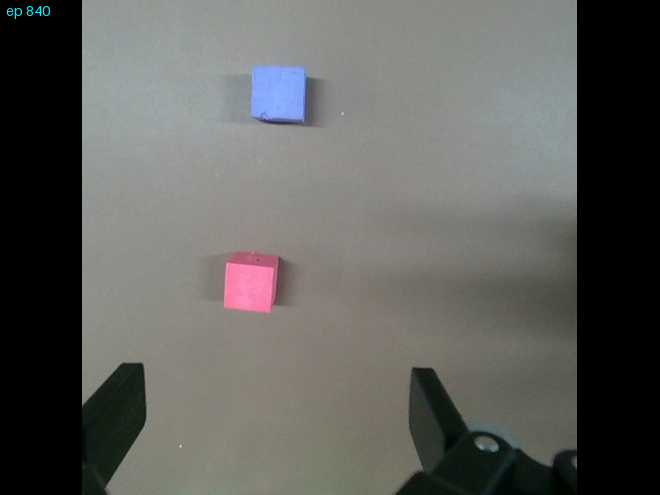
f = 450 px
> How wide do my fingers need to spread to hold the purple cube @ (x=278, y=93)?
6.6 cm
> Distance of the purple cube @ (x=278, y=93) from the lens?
52.0 cm
